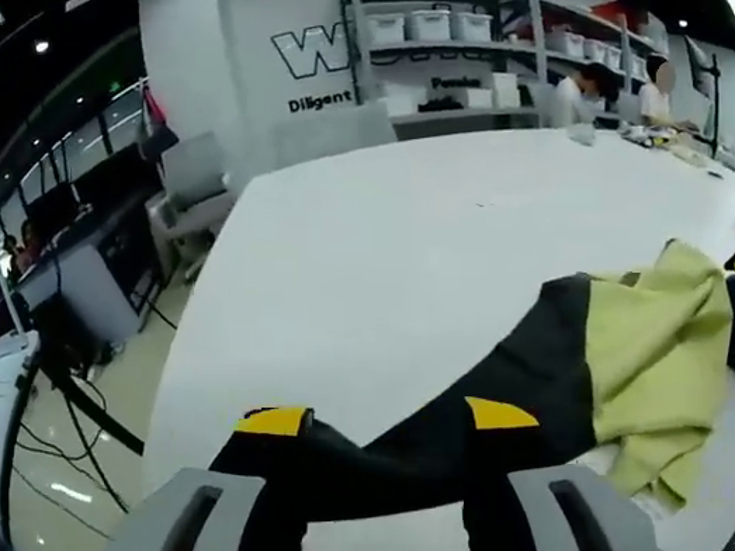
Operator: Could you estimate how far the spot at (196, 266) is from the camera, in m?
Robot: Depth: 1.964 m.
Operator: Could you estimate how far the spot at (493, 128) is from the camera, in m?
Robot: Depth: 2.473 m.
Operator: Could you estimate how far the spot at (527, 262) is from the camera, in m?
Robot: Depth: 0.325 m.
